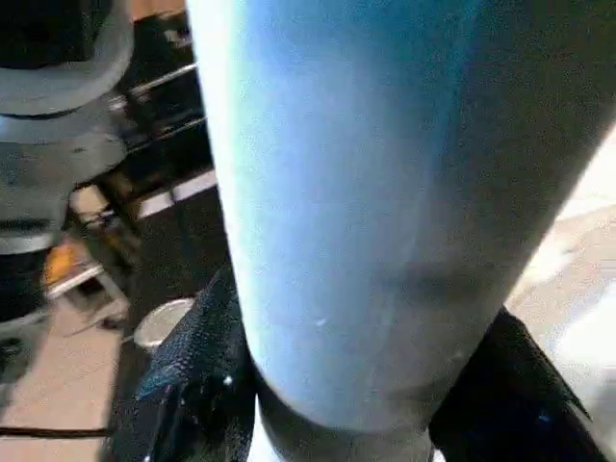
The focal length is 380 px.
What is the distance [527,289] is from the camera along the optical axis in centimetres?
30.3

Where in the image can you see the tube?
(327, 192)

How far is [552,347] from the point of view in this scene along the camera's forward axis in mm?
253
